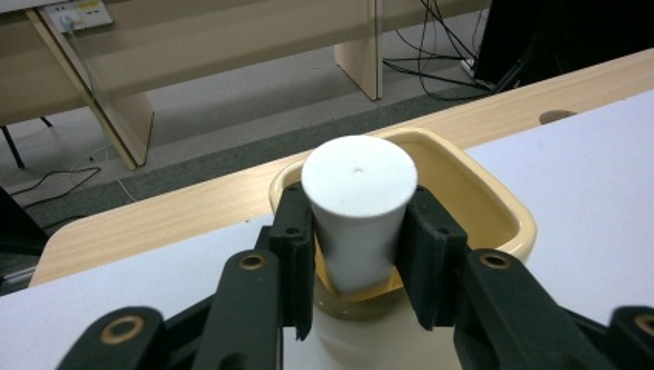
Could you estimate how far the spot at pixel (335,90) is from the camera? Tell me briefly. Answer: Roughly 188.1 cm from the viewpoint.
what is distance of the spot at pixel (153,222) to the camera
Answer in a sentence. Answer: That's 32.9 cm.
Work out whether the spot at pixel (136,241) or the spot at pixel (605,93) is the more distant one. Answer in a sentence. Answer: My answer is the spot at pixel (605,93).
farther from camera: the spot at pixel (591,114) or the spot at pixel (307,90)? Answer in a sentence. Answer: I think the spot at pixel (307,90).
